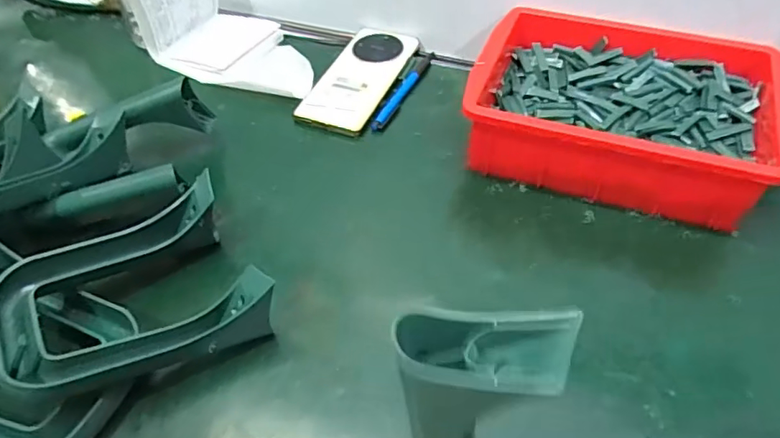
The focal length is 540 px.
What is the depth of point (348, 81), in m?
0.571
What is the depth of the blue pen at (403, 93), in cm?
56.9
